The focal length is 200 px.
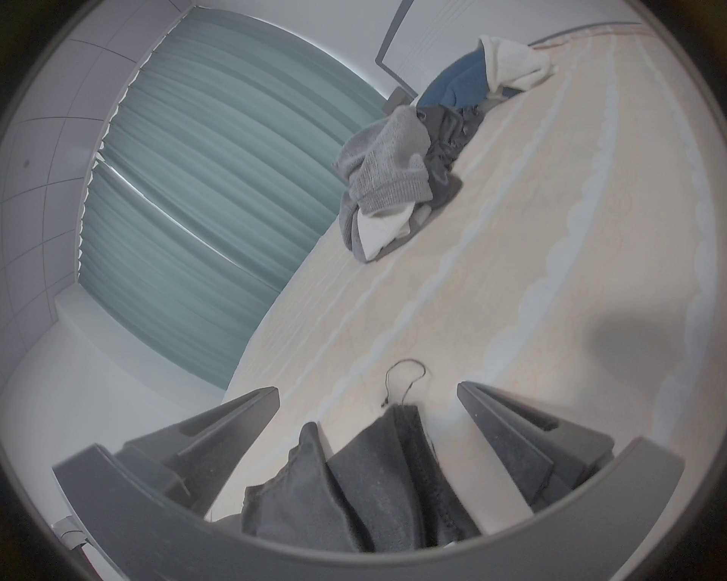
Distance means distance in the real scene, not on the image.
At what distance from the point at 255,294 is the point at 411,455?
1.857 m

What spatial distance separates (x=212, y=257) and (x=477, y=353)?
1.928 meters

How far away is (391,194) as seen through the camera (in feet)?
0.599

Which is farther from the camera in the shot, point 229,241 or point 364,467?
point 229,241

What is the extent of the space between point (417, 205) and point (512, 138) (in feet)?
0.470

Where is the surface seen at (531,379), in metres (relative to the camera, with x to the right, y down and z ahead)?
(0.071, 0.038, 0.063)

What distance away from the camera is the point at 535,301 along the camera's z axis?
7.8 cm

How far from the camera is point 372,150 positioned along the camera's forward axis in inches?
7.48

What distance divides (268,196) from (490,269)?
1592mm

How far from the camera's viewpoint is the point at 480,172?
0.173 meters

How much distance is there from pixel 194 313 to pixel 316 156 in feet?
6.108

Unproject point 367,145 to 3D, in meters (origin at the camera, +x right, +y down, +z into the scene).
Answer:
(0.007, -0.213, 0.247)

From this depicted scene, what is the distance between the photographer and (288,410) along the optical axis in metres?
0.218

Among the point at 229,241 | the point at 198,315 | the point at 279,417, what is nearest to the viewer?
the point at 279,417

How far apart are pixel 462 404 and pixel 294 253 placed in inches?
63.31

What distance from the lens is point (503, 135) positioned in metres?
0.169

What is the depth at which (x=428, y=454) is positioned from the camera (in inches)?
2.92

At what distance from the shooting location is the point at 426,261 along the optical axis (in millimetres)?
171

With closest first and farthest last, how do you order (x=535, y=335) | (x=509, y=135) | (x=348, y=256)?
(x=535, y=335) → (x=509, y=135) → (x=348, y=256)

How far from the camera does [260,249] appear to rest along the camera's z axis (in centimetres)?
146.7

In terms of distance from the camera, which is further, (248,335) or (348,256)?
(248,335)

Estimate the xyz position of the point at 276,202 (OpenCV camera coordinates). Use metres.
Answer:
(-0.655, -0.664, 1.337)

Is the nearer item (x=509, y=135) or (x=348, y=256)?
(x=509, y=135)
